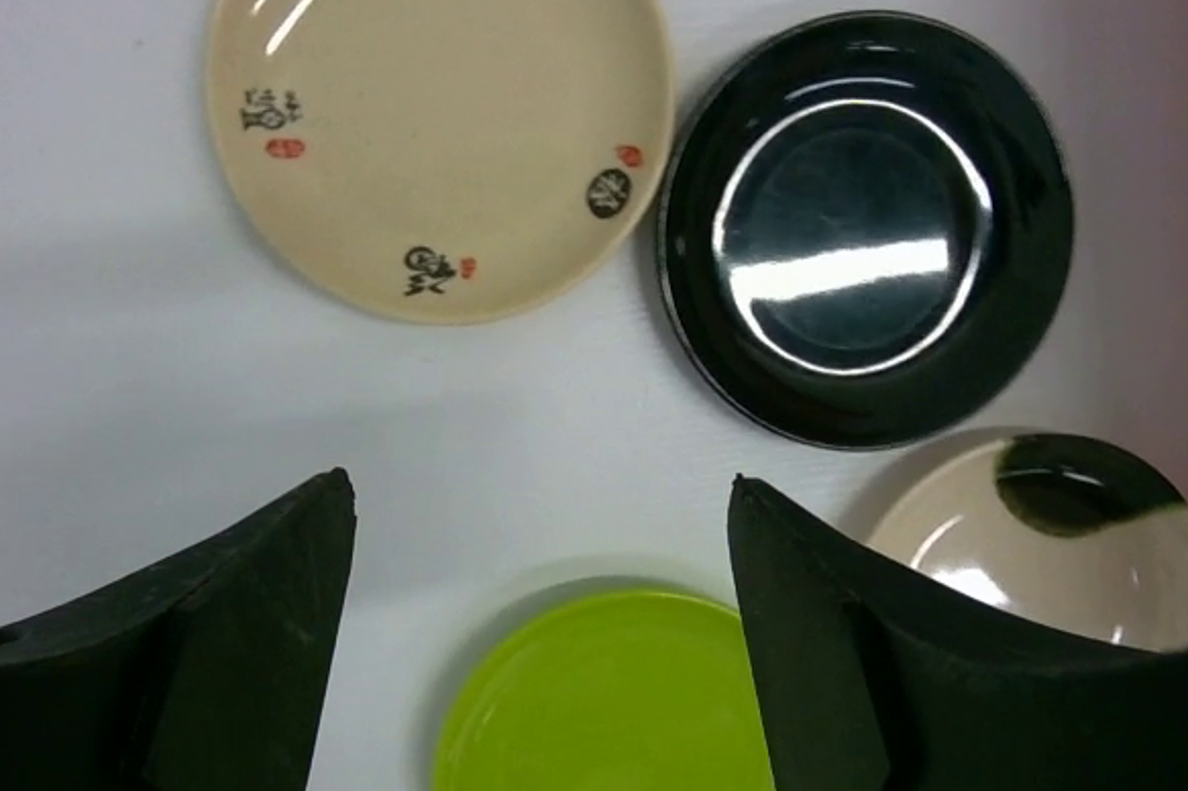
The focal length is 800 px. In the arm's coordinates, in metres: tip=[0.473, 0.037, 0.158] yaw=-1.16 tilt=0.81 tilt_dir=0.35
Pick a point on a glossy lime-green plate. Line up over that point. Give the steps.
Glossy lime-green plate: at (602, 751)
Going straight down, the gripper lands at: (538, 422)
Gap right in the picture ~ 0.022 m
Gap up in the picture ~ -0.128 m
Picture right, in the arm's axes = (cos(yaw), sin(yaw)) = (cos(-1.16), sin(-1.16)) = (0.399, -0.917)
Picture up, in the arm's axes = (-sin(yaw), cos(yaw)) = (0.917, 0.399)
Move = gap right * picture right + gap up * picture up = 0.022 * (0.399, -0.917) + (-0.128) * (0.917, 0.399) = (-0.109, -0.071) m
Target = tip + move = (0.473, 0.037) + (-0.109, -0.071) = (0.364, -0.034) m
Distance to move = sqrt((-0.109)**2 + (-0.071)**2) = 0.130 m
Lined up to begin with (within 0.02 m)? 0.130 >= 0.02, so no
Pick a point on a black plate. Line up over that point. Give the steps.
Black plate: at (865, 219)
Going straight down, the gripper lands at: (538, 422)
Gap right in the picture ~ 0.119 m
Gap up in the picture ~ 0.073 m
Picture right, in the arm's axes = (cos(yaw), sin(yaw)) = (cos(-1.16), sin(-1.16)) = (0.399, -0.917)
Picture up, in the arm's axes = (-sin(yaw), cos(yaw)) = (0.917, 0.399)
Move = gap right * picture right + gap up * picture up = 0.119 * (0.399, -0.917) + 0.073 * (0.917, 0.399) = (0.114, -0.080) m
Target = tip + move = (0.473, 0.037) + (0.114, -0.080) = (0.587, -0.043) m
Distance to move = sqrt(0.114**2 + (-0.080)**2) = 0.139 m
Lined up to begin with (within 0.02 m)? 0.139 >= 0.02, so no
